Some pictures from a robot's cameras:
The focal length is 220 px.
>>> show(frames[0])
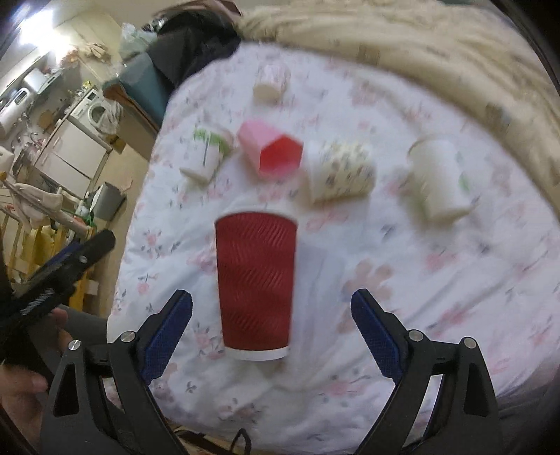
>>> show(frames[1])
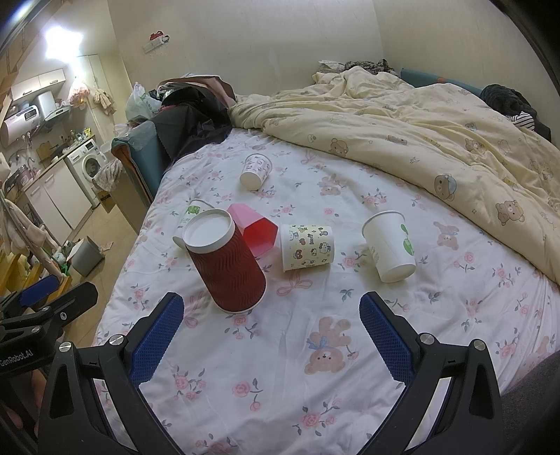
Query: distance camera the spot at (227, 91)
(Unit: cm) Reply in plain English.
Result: Relative to the camera, the spot at (227, 91) sits at a depth of 109.2 cm.
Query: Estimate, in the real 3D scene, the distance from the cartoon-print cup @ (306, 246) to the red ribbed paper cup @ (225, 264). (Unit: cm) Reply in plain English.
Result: From the cartoon-print cup @ (306, 246) to the red ribbed paper cup @ (225, 264) it is 10.7 cm.
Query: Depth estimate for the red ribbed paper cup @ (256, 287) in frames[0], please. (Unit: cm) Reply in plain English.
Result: The z-distance from the camera to the red ribbed paper cup @ (256, 287) in frames[0] is 17.0 cm.
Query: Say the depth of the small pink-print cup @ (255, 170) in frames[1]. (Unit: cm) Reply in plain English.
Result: From the lens, the small pink-print cup @ (255, 170) in frames[1] is about 47.0 cm away.
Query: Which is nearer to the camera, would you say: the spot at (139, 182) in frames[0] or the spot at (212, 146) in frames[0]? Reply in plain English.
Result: Checking the spot at (139, 182) in frames[0] against the spot at (212, 146) in frames[0], the one with less depth is the spot at (212, 146) in frames[0].
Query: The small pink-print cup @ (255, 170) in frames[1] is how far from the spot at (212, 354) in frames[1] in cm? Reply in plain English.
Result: The vector from the spot at (212, 354) in frames[1] to the small pink-print cup @ (255, 170) in frames[1] has a length of 37.9 cm.
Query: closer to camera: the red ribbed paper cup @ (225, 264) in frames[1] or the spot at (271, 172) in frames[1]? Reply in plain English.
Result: In the comparison between the red ribbed paper cup @ (225, 264) in frames[1] and the spot at (271, 172) in frames[1], the closer to the camera is the red ribbed paper cup @ (225, 264) in frames[1].
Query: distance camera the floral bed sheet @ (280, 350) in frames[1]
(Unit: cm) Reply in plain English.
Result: The image puts the floral bed sheet @ (280, 350) in frames[1] at a depth of 22.9 cm.
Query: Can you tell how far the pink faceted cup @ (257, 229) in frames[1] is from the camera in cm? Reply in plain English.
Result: From where the picture was taken, the pink faceted cup @ (257, 229) in frames[1] is about 32.8 cm away.
